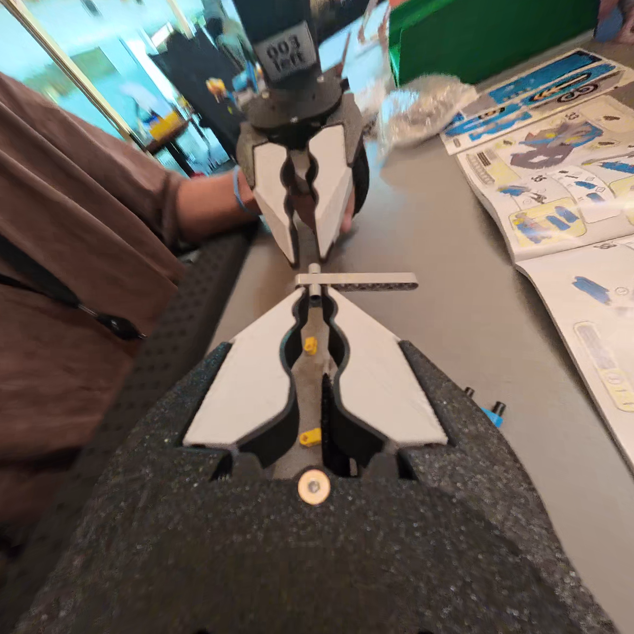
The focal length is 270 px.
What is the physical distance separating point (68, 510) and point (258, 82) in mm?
1338

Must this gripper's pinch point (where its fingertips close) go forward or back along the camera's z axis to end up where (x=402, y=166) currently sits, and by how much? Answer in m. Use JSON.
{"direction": "forward", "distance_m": 0.194}

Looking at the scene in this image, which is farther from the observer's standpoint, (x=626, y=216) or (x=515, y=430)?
(x=626, y=216)

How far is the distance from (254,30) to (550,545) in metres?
0.272

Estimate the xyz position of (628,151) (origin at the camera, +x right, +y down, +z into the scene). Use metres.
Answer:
(0.226, -0.120, 0.193)

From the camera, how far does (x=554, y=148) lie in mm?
240

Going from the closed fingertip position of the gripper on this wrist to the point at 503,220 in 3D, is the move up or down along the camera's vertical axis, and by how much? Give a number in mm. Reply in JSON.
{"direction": "up", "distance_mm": 59}

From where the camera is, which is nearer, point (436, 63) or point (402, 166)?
point (402, 166)

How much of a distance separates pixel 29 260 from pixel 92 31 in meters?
6.637

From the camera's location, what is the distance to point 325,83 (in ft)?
0.648

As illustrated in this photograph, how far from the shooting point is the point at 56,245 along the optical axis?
301 mm

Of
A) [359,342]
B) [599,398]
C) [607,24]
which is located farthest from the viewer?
[607,24]

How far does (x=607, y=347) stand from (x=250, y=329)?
0.180 meters

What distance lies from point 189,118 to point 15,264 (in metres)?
3.324

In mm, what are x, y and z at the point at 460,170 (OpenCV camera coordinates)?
(156, -158, 288)

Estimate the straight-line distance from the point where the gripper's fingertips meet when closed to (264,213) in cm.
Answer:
6.9

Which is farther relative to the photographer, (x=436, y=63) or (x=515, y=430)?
(x=436, y=63)

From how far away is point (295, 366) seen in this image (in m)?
0.232

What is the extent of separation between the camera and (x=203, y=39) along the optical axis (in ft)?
3.898

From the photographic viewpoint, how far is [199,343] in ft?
0.976

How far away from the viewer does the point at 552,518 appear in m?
0.117

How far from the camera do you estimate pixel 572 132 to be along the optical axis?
0.244 metres

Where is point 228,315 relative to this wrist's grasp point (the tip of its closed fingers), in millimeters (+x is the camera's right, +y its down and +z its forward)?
(-108, 14, 172)

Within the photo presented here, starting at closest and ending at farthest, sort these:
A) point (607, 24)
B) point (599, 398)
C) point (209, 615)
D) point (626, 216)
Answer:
1. point (209, 615)
2. point (599, 398)
3. point (626, 216)
4. point (607, 24)

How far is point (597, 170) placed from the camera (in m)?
0.193

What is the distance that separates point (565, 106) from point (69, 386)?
23.55 inches

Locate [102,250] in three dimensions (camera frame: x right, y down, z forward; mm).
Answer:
(-266, -82, 330)
